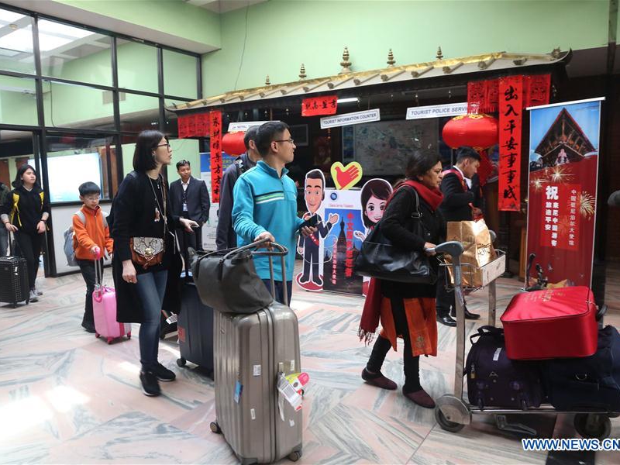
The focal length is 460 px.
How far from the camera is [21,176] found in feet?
16.7

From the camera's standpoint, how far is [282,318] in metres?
1.96

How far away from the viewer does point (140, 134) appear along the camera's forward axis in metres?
2.65

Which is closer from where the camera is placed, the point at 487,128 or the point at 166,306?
the point at 166,306

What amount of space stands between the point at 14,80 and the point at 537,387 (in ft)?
22.8

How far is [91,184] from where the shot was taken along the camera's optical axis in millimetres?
3873

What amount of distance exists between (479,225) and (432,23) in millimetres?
4573

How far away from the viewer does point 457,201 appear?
381 cm

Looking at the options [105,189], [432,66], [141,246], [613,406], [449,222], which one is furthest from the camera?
[105,189]

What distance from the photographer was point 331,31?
7.28 meters

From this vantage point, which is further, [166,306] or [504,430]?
[166,306]

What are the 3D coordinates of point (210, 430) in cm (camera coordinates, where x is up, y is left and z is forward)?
(-103, 52, 238)

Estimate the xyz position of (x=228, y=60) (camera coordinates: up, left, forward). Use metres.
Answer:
(3.18, 1.52, 8.49)

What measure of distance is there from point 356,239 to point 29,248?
374 centimetres

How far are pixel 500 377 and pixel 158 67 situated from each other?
25.1 ft

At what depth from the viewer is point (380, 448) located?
222cm

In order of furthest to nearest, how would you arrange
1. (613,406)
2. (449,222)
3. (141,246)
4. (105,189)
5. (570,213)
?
(105,189) → (570,213) → (449,222) → (141,246) → (613,406)

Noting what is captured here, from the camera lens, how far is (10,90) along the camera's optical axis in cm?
605

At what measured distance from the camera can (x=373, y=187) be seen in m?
4.73

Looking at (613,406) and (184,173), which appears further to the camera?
(184,173)

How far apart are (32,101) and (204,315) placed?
5.13m

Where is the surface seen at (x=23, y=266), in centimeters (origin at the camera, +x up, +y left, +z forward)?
(-36, 308, 486)

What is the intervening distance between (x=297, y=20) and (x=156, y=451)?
7097 millimetres
